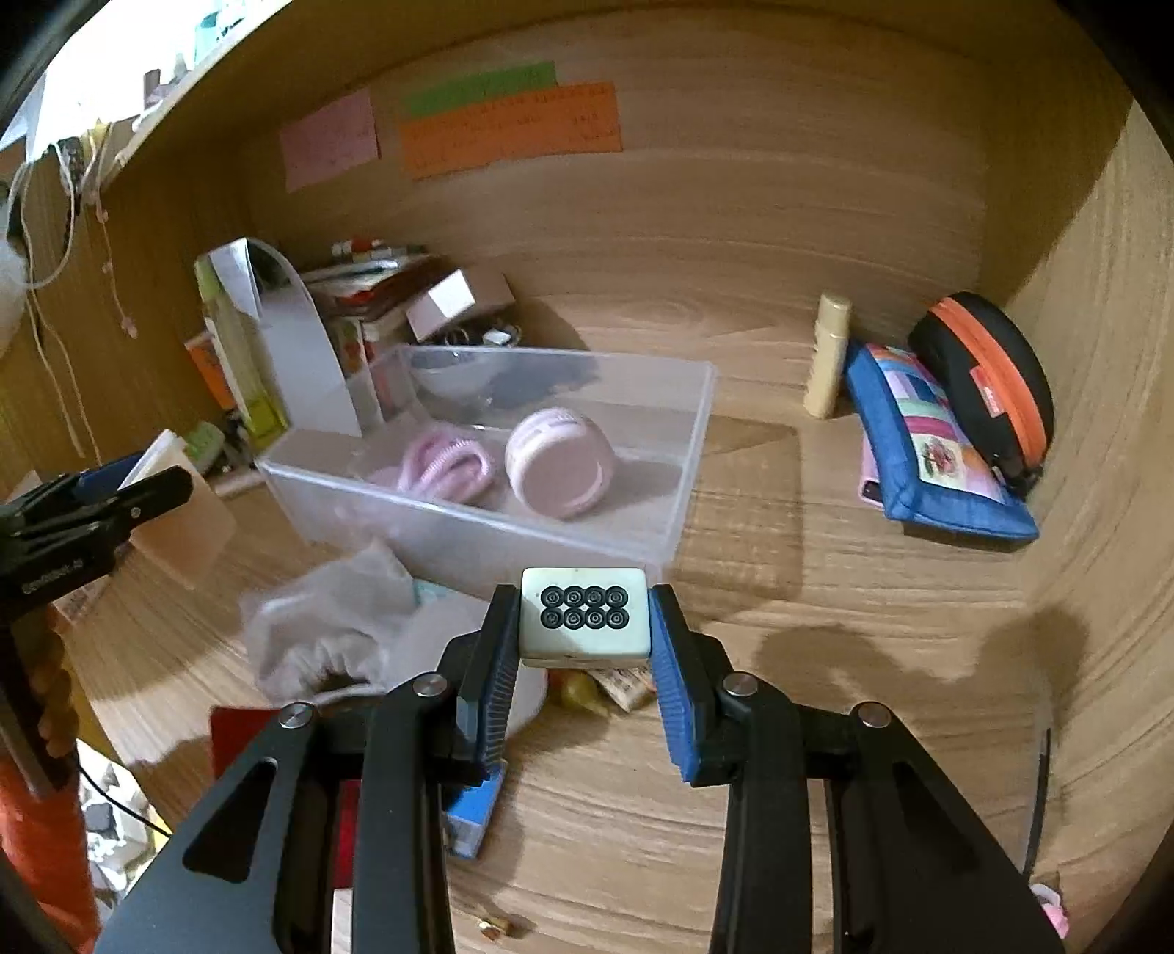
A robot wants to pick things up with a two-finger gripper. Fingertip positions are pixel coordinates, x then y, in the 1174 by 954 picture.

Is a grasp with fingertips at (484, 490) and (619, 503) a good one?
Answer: No

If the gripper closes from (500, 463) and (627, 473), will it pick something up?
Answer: Yes

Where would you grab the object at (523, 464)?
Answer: [[491, 475], [633, 455]]

